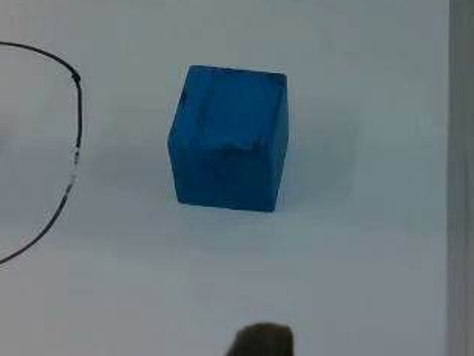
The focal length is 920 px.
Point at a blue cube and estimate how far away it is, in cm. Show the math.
Location: (230, 131)
Opposite edges: (221, 206), (235, 70)
Size in the image = sqrt((235 - 221)^2 + (206 - 70)^2) = 137 px
Physical size: about 6.7 cm
Distance = focal length * physical size / size in the image = 920 * 6.7 / 137 = 45.0 cm
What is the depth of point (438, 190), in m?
0.468
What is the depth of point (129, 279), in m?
0.435
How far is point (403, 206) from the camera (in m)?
0.462
